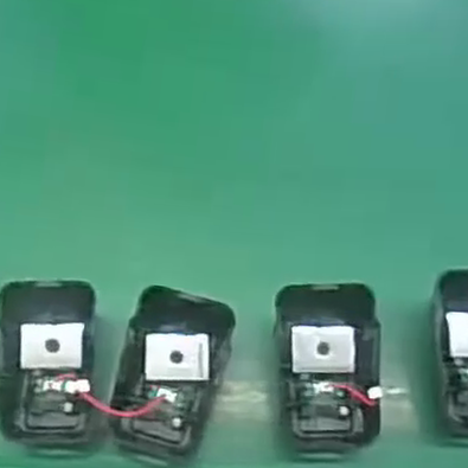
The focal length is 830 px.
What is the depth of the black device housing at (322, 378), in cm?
37.4
